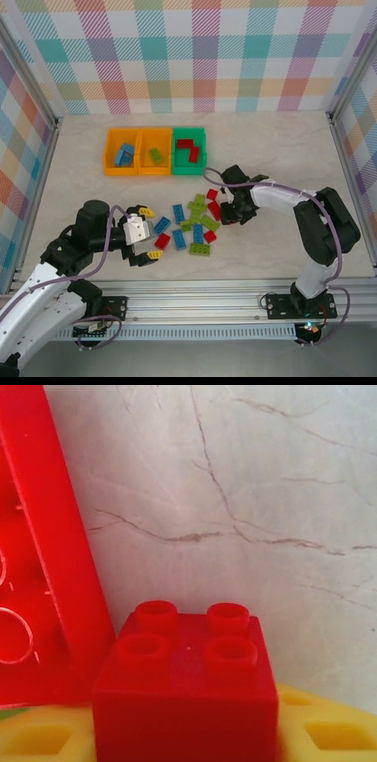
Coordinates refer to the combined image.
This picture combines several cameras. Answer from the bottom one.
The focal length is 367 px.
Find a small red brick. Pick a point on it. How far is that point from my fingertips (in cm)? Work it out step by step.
Where the fingertips would meet: pixel (187, 701), depth ~ 9.3 cm
Small red brick: pixel (184, 701), depth ~ 6.1 cm
Ahead = object depth - fingertip depth = 6.1 - 9.3 = -3.2 cm
Right of the fingertips ~ -0.1 cm
Down from the fingertips ~ -1.2 cm
Total distance = sqrt(ahead**2 + right**2 + down**2) = sqrt((-3.2)**2 + (-0.1)**2 + (-1.2)**2) = 3.4 cm
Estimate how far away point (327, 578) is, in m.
0.08
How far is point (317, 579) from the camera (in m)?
0.08
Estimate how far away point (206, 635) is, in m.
0.08
